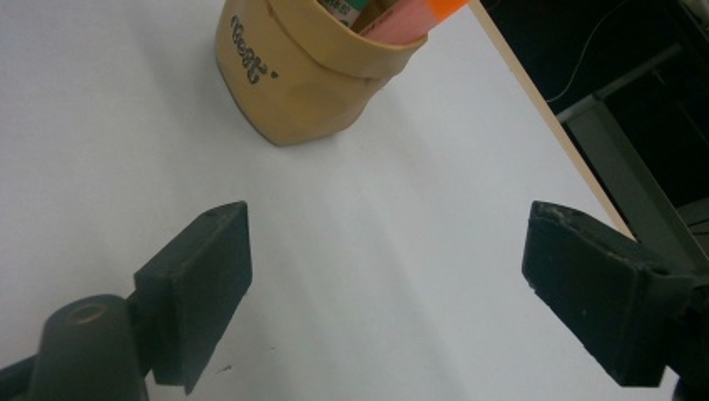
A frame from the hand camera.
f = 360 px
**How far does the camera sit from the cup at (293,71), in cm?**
14.4 centimetres

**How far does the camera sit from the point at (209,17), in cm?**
19.7 centimetres

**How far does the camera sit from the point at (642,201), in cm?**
146.4 centimetres

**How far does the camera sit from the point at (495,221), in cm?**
25.3 centimetres

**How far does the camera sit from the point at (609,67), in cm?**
140.1 centimetres

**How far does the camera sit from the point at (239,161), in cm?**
17.1 centimetres

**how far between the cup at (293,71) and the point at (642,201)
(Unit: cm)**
178.6 centimetres

